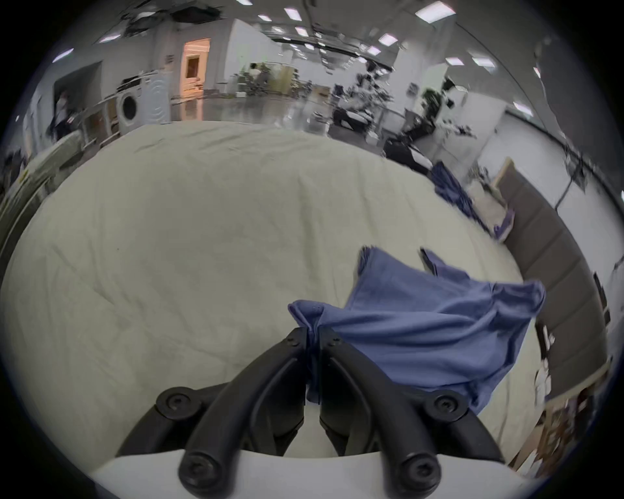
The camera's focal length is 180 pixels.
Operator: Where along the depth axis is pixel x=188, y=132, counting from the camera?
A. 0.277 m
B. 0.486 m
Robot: B
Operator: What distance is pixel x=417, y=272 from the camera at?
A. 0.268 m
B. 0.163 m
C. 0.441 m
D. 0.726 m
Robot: A
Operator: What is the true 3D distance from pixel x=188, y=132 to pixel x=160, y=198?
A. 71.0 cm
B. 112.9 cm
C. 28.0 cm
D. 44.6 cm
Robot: D
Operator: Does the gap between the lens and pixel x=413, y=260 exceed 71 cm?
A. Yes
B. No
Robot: B
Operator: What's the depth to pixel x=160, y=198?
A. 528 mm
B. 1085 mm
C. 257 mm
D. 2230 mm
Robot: C
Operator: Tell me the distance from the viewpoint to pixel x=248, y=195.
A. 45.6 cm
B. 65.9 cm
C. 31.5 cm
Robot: C
